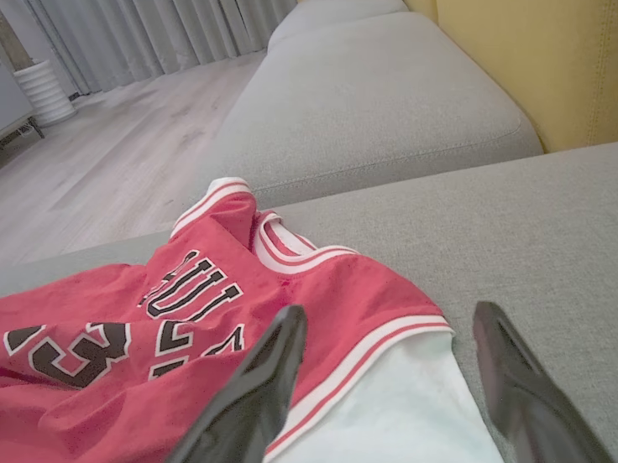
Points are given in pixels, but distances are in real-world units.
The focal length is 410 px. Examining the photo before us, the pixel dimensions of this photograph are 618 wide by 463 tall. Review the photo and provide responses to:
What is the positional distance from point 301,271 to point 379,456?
0.15 metres

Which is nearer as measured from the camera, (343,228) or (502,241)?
(502,241)

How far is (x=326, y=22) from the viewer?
1.68 m

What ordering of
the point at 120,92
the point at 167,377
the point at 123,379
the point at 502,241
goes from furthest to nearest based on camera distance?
the point at 120,92 > the point at 502,241 > the point at 123,379 > the point at 167,377

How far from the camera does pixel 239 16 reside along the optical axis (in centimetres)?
353.5

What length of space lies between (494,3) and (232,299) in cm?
77.4

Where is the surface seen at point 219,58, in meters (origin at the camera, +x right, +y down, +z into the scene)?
(-0.695, -1.383, 3.699)

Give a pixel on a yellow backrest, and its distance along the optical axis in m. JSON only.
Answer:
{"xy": [601, 31], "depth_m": 0.452}

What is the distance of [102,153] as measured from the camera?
7.566 ft

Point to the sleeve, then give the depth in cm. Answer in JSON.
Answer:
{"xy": [384, 450], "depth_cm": 19.6}

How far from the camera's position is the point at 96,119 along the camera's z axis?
301.4 cm

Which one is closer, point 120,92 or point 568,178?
point 568,178

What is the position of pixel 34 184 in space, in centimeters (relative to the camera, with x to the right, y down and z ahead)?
(-127.3, -21.1, 220.5)

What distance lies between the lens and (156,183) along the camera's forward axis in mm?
1762

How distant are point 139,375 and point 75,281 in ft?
0.54

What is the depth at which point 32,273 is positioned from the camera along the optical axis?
51.7 centimetres

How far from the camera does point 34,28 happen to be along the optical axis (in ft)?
11.86

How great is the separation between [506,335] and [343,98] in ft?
2.33

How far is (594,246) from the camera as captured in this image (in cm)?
27.1
